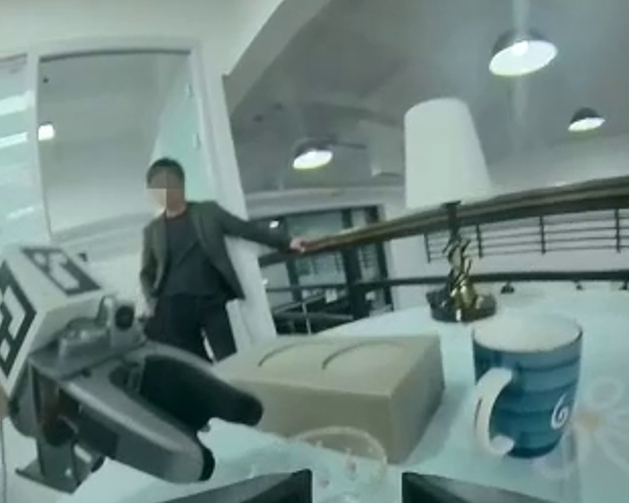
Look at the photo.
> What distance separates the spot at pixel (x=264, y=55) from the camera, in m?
1.77 metres.
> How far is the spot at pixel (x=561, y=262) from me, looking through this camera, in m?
I'd estimate 4.41 metres.
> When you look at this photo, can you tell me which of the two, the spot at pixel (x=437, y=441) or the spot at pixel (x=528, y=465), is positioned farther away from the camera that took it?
The spot at pixel (x=437, y=441) is further.
